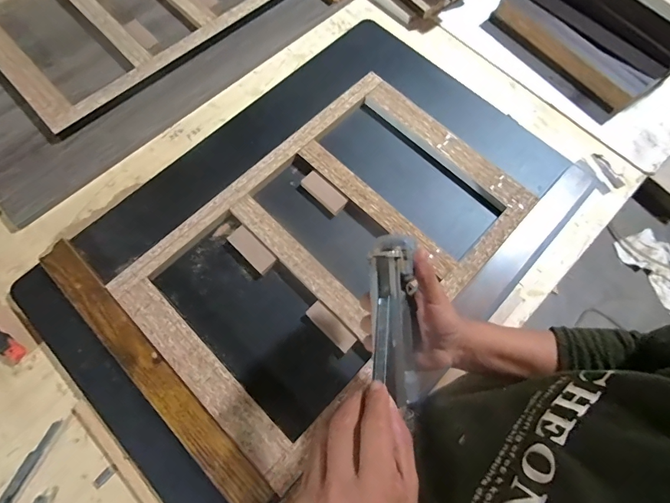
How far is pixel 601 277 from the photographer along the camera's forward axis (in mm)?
1459

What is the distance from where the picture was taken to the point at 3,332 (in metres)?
0.557

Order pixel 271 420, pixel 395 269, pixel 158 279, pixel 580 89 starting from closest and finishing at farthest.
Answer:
1. pixel 395 269
2. pixel 271 420
3. pixel 158 279
4. pixel 580 89

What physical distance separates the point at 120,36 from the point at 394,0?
548 mm

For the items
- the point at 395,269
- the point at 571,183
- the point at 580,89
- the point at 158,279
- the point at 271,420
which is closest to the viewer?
the point at 395,269

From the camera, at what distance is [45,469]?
0.508 m

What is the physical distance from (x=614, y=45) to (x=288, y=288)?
74.0 cm

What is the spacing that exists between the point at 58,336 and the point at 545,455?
2.020 ft

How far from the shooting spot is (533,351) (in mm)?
373

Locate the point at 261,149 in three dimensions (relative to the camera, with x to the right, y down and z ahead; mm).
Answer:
(-140, -197, 706)

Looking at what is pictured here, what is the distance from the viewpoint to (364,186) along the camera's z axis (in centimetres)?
59.6

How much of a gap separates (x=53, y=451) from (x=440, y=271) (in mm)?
579

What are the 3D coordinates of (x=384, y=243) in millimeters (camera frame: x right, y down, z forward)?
(47, -8, 350)

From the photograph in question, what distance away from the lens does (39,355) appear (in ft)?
1.817

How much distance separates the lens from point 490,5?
0.753 m

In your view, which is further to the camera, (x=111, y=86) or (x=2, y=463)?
(x=111, y=86)

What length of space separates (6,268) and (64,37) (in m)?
0.458

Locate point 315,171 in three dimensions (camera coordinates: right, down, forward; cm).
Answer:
(-3.2, -13.4, 61.0)

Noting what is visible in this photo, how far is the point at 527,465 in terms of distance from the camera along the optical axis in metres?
0.245

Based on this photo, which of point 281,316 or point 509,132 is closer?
point 281,316

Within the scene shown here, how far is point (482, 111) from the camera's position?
664 millimetres

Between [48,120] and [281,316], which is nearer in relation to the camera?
[281,316]

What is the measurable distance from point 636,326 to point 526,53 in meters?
1.224
